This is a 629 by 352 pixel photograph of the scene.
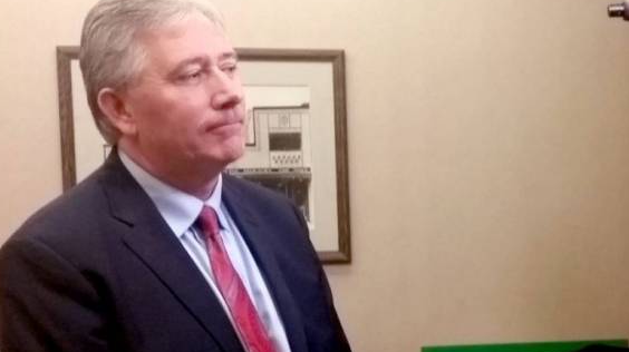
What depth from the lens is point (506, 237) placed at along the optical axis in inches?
79.4

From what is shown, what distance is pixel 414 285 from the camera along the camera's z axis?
6.54ft

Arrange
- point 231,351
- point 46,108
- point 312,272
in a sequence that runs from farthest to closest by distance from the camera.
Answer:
point 46,108 > point 312,272 > point 231,351

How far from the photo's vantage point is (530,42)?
2005mm

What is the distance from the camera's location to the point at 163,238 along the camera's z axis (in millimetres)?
1168

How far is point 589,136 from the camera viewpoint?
6.66ft

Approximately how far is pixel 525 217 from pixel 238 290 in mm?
1016

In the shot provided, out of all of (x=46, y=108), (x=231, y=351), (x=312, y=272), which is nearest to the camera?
(x=231, y=351)

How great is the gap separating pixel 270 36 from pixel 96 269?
37.7 inches

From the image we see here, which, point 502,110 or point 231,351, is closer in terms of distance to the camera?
point 231,351

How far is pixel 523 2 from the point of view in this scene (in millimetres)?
2001

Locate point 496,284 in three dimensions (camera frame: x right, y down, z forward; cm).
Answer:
(44, 26, 202)

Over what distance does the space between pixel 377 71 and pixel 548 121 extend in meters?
0.44

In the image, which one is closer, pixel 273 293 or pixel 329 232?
pixel 273 293

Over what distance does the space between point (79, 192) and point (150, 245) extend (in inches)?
5.4

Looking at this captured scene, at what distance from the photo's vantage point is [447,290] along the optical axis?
200 centimetres

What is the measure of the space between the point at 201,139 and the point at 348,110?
0.82 metres

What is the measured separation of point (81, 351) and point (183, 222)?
24cm

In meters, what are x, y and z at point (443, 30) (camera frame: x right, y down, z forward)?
(0.30, -0.34, 1.97)

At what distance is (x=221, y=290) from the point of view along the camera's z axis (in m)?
1.20

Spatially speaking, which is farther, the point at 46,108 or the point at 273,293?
the point at 46,108

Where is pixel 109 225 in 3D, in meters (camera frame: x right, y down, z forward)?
(-0.28, 0.07, 1.15)

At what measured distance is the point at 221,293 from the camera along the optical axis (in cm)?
119
